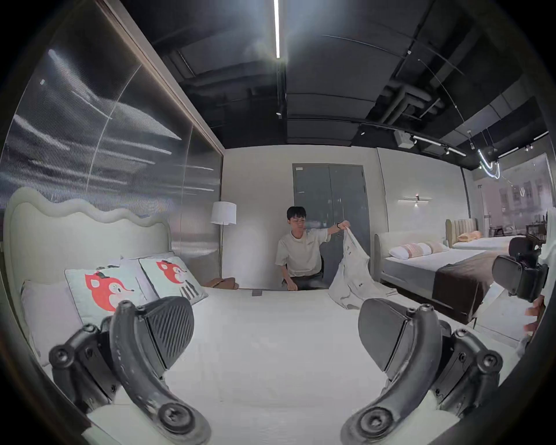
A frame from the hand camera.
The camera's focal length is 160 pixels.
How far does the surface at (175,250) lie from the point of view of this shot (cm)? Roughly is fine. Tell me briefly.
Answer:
The camera is separated from the surface at (175,250) by 158 centimetres.
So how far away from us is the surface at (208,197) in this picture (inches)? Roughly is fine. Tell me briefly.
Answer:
The surface at (208,197) lies at roughly 99 inches from the camera.
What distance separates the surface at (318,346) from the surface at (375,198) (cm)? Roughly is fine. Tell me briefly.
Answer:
The distance from the surface at (318,346) to the surface at (375,198) is 309 centimetres.
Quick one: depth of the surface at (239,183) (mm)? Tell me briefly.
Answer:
From where the picture was taken, the surface at (239,183) is about 3015 millimetres away.
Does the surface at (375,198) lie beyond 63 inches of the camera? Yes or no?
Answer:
yes
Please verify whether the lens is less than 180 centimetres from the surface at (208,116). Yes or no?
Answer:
no
